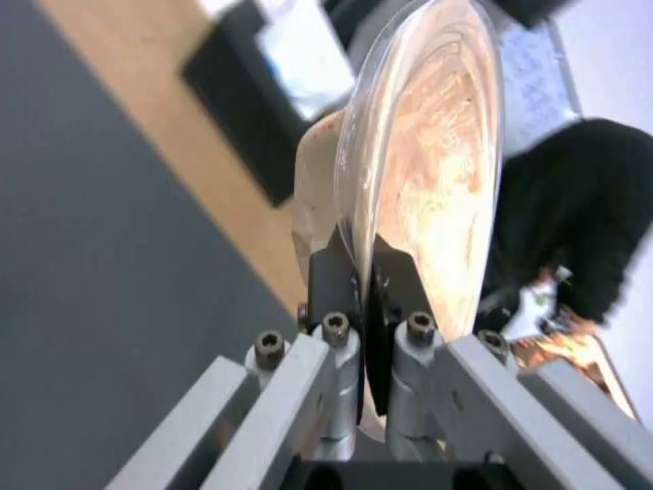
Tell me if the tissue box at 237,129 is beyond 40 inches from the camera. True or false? false
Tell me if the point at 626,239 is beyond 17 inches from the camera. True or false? true
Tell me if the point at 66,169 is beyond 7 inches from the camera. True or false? true
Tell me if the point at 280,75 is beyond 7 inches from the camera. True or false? true
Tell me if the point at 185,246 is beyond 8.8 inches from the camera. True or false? true
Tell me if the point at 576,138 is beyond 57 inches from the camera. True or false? false
